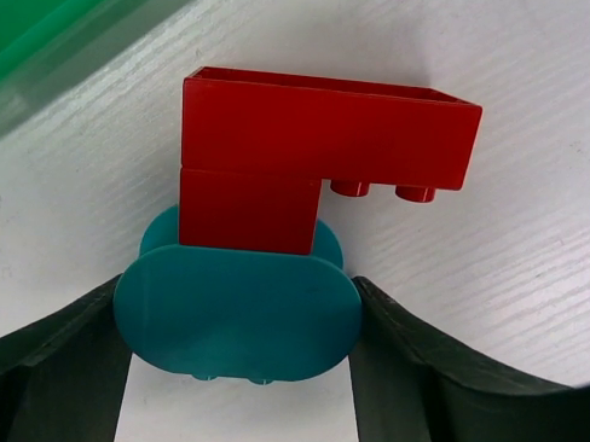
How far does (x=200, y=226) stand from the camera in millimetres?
107

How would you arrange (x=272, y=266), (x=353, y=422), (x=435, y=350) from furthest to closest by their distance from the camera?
1. (x=353, y=422)
2. (x=272, y=266)
3. (x=435, y=350)

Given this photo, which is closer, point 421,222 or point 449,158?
point 449,158

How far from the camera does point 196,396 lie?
0.536ft

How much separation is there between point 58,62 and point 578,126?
0.143m

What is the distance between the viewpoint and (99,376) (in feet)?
0.352

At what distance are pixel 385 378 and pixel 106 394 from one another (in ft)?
0.224

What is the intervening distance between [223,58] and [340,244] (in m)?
0.063

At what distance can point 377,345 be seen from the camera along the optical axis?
0.347 ft

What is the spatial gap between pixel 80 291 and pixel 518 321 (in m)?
0.144

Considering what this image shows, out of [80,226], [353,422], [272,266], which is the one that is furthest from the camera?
[353,422]

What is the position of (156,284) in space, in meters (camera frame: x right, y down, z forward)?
(-0.033, 0.015, 0.111)

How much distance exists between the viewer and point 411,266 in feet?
0.495

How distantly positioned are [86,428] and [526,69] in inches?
5.59

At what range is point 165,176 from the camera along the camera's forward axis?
13.4 centimetres

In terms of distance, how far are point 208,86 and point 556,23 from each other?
0.094 meters

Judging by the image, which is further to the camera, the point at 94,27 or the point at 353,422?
the point at 353,422

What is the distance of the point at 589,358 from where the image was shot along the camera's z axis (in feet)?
0.556

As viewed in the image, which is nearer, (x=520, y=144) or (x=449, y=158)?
(x=449, y=158)

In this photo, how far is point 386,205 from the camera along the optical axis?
14.3 cm

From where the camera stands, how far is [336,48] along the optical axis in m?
0.126

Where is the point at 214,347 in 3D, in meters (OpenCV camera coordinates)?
(-0.021, 0.032, 0.118)

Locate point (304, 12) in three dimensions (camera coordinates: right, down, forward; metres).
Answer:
(0.002, -0.053, 0.122)
